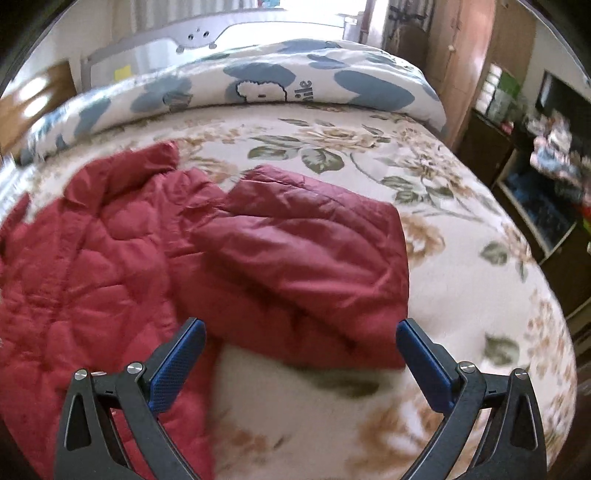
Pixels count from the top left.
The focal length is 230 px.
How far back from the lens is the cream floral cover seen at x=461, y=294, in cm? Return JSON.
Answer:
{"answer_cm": 22.1}
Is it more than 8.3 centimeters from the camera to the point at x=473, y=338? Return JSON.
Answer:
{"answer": true}
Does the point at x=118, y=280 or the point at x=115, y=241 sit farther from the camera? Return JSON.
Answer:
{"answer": "point at x=115, y=241"}
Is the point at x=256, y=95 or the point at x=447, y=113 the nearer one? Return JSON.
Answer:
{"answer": "point at x=256, y=95"}
